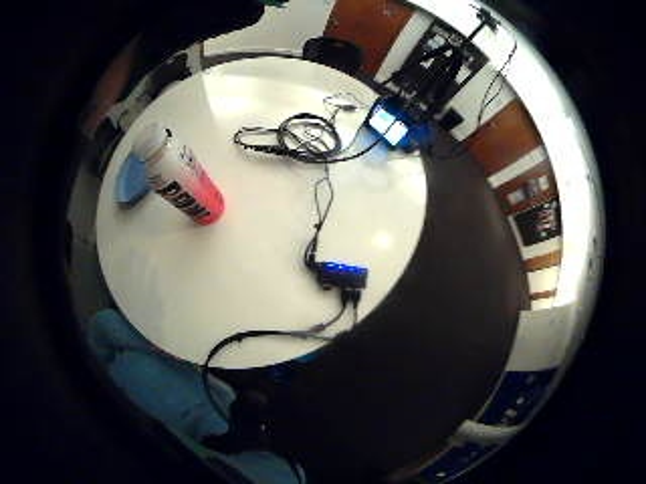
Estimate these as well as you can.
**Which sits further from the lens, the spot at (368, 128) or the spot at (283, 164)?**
the spot at (368, 128)

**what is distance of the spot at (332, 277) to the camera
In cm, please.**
~24.5 centimeters

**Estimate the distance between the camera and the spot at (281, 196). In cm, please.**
~28.3 centimeters

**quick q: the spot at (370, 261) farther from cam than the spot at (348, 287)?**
yes

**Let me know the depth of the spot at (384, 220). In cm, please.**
~31.7 centimeters

